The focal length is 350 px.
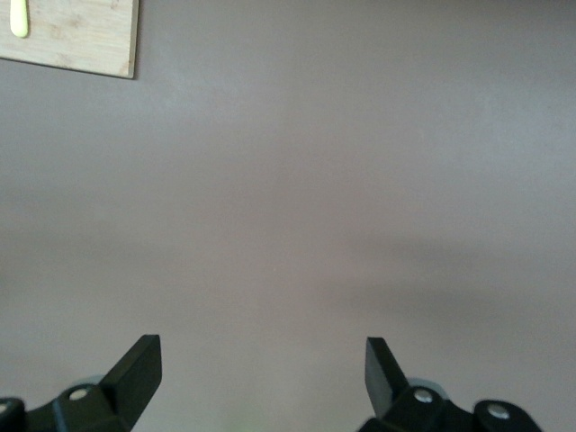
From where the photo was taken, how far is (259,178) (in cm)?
55.0

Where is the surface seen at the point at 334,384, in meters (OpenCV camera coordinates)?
(0.079, 0.299, 0.620)

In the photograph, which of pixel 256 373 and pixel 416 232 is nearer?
pixel 416 232

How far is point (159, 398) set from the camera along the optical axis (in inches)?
25.34

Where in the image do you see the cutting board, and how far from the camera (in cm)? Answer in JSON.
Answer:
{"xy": [81, 40], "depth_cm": 51.5}

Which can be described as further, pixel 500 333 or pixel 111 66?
pixel 500 333

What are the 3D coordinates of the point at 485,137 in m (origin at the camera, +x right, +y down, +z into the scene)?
(0.294, -0.121, 0.521)

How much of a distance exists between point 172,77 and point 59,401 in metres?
0.51

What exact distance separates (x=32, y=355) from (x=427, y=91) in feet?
2.69

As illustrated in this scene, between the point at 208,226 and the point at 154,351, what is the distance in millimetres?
435

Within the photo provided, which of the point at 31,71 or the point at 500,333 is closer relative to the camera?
the point at 31,71

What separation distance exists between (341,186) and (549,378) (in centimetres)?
49.3

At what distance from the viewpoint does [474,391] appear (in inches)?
23.93

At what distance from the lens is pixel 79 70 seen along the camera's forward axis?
1.743 feet

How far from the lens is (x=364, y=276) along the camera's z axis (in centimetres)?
57.5

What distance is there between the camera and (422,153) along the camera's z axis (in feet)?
1.74

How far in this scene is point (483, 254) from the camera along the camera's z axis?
558 millimetres

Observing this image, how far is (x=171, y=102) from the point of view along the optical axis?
53.3 centimetres
